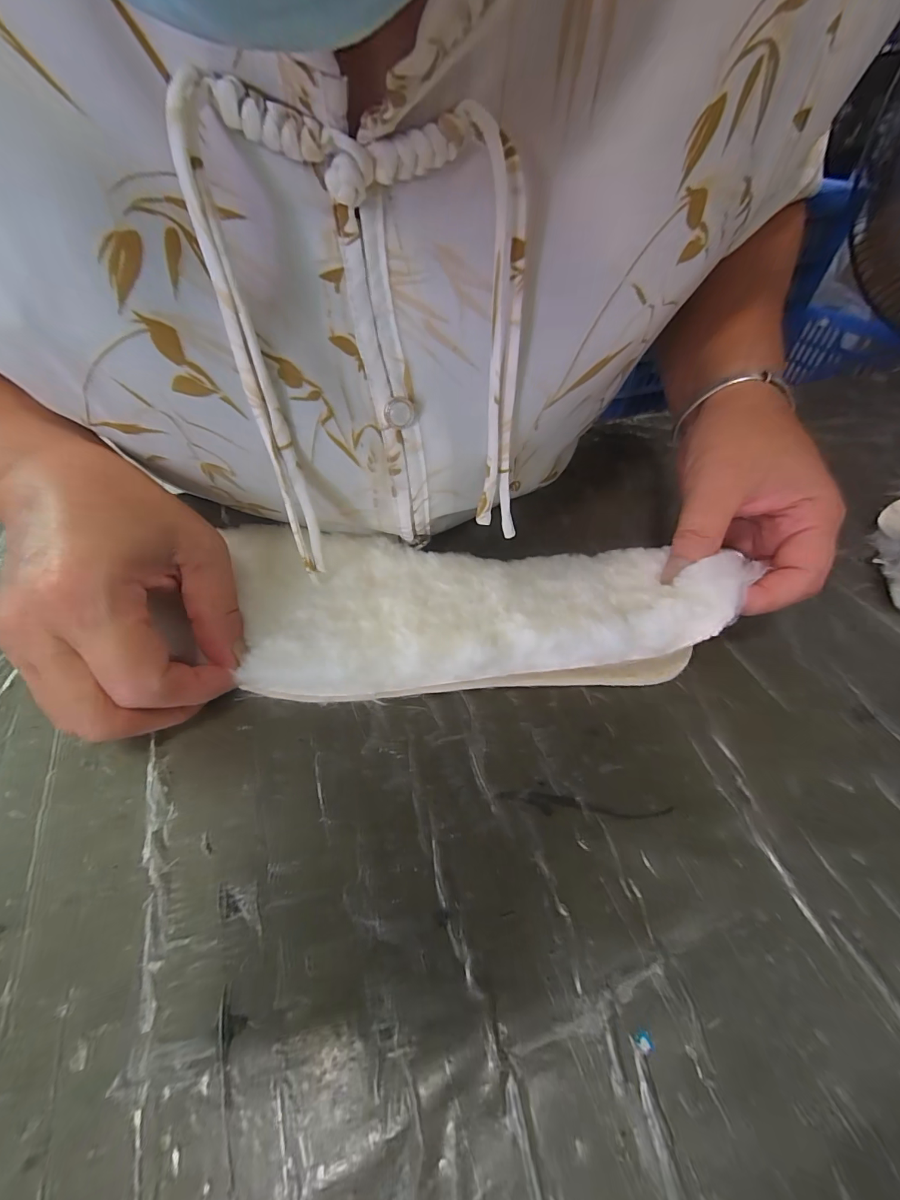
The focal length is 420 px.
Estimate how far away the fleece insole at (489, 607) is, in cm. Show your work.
Edge pixels: (223, 539), (762, 569)
Real size: about 26.7 cm
Apparent size = sqrt((762 - 223)^2 + (569 - 539)^2) = 540 px
Distance from the camera = focal length * real size / apparent size = 420 * 26.7 / 540 = 20.8 cm
